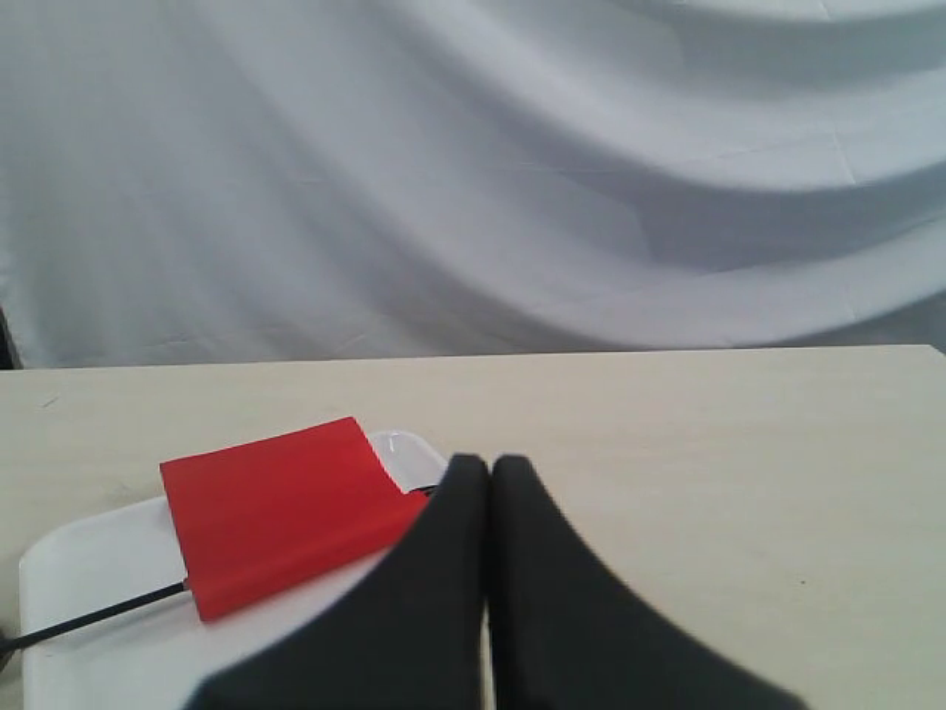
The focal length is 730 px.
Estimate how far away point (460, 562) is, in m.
0.083
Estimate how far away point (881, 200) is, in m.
0.749
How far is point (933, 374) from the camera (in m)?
0.661
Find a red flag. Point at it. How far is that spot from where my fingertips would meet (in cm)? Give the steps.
Where the fingertips would meet: at (480, 530), depth ≈ 12.0 cm
Red flag: at (271, 514), depth ≈ 45.9 cm
Ahead = object depth − fingertip depth = 45.9 − 12.0 = 33.9 cm
Right of the fingertips ≈ -12.7 cm
Down from the fingertips ≈ 8.4 cm
Distance = √(ahead² + right² + down²) = √(33.9² + (-12.7)² + 8.4²) = 37.2 cm
